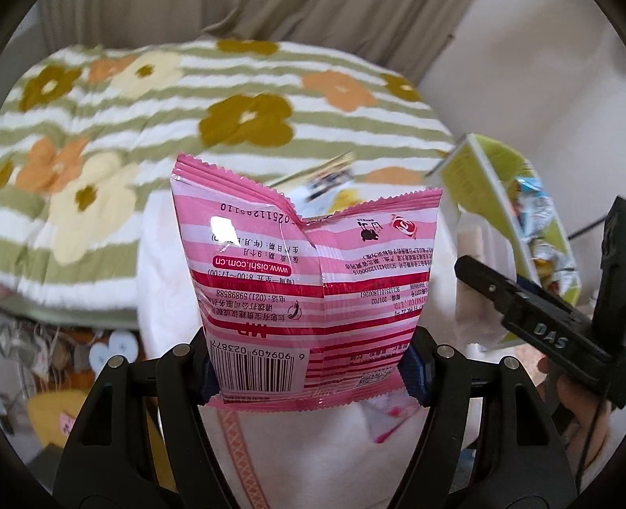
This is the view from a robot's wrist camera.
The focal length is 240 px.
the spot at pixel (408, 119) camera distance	79.0 cm.
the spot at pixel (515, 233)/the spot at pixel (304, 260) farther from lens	The spot at pixel (515, 233).
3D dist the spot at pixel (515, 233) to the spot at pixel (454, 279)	11.9 cm.
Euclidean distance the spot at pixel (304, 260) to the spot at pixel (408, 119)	95.9 cm.
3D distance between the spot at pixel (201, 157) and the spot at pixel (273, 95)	34.1 cm.
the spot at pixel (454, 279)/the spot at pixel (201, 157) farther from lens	The spot at pixel (201, 157).
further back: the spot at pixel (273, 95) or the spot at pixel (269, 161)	The spot at pixel (273, 95).
